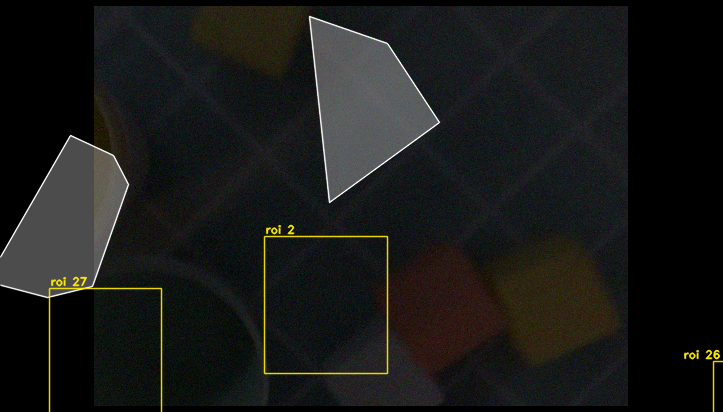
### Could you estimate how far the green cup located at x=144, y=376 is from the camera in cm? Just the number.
34.2

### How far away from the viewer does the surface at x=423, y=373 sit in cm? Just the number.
32.2

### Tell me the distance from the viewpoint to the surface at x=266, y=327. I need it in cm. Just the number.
35.1

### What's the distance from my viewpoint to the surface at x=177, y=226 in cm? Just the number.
34.7

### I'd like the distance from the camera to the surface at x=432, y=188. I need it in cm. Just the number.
35.0

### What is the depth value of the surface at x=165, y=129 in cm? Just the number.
34.4

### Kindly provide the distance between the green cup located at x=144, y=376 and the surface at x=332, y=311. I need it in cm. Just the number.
7.9

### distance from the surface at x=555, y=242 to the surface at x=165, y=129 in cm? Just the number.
15.7

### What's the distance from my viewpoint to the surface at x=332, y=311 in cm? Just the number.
35.1

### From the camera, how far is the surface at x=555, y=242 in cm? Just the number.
34.0

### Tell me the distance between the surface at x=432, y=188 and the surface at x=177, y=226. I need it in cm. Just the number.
10.3

